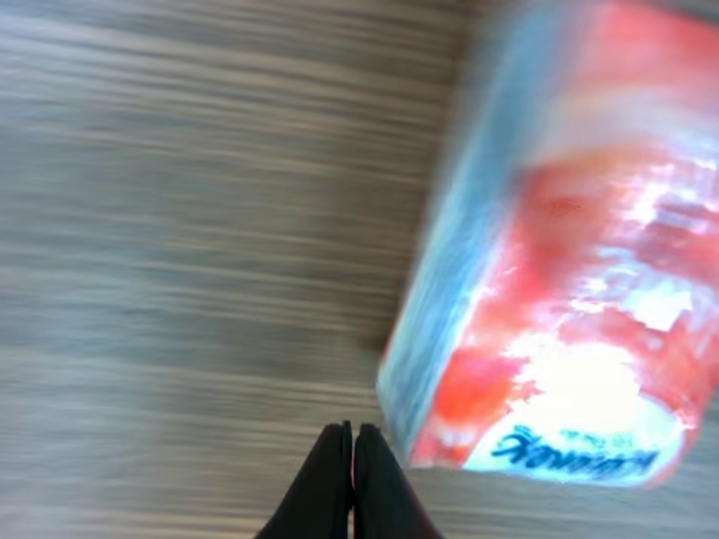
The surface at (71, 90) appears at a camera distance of 8 centimeters.
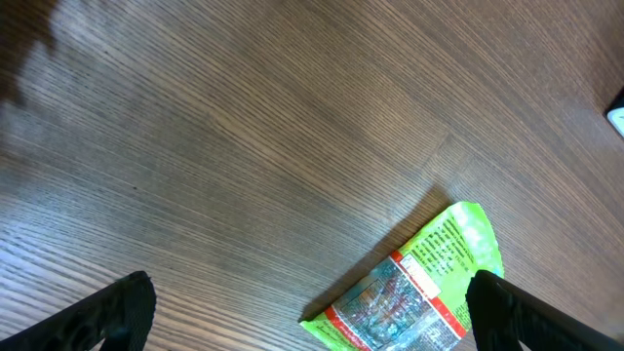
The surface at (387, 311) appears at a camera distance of 27 centimeters.
